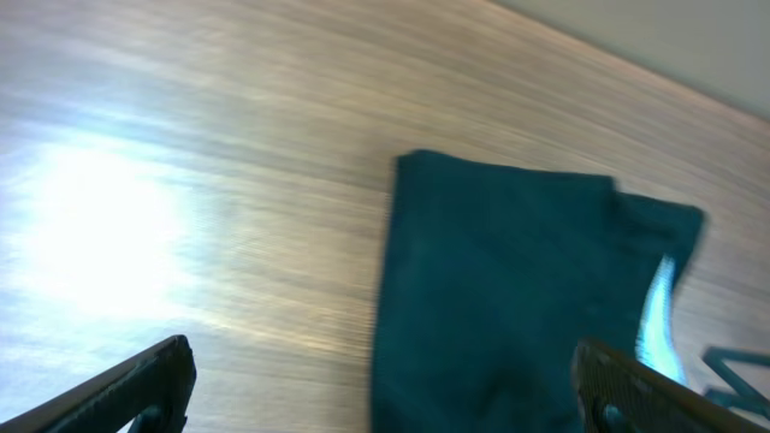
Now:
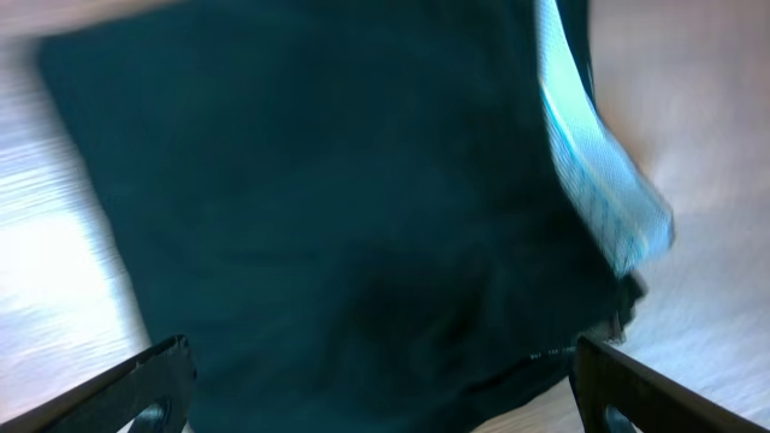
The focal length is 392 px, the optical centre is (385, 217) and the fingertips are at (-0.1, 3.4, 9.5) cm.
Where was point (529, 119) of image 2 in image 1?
[632, 317]
